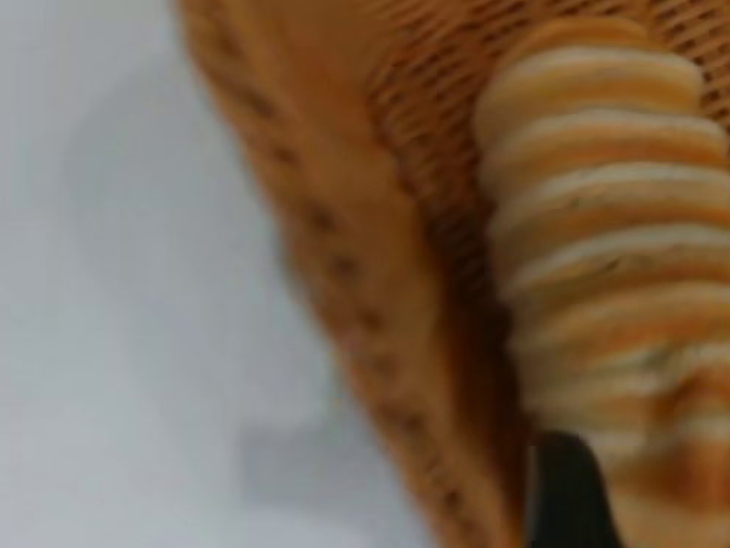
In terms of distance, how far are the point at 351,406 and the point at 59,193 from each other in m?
0.116

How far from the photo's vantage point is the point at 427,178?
0.282 m

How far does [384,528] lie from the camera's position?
29.7 centimetres

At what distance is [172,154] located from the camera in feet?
0.967

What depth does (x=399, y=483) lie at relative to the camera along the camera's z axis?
29.6cm

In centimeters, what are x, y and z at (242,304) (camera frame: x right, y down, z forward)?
(-4.0, 1.0, 29.6)

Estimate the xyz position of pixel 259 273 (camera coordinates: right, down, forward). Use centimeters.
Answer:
(-3.4, 0.0, 29.6)

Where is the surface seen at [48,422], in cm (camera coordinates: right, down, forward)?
(-10.2, 4.8, 29.8)

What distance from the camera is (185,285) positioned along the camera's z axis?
296 mm

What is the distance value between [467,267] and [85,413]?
0.433 feet

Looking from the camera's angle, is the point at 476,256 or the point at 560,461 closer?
the point at 560,461

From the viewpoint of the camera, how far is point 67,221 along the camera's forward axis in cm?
29.6

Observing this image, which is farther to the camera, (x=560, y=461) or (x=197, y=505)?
(x=197, y=505)

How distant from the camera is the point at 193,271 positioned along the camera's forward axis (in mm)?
296

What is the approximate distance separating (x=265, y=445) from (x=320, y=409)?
2.1 centimetres

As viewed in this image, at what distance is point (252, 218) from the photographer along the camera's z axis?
0.968 feet

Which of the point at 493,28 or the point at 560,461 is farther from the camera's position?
the point at 493,28

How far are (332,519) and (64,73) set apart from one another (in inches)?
6.57

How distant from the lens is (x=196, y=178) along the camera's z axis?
0.968 ft

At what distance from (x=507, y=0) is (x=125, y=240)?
142mm
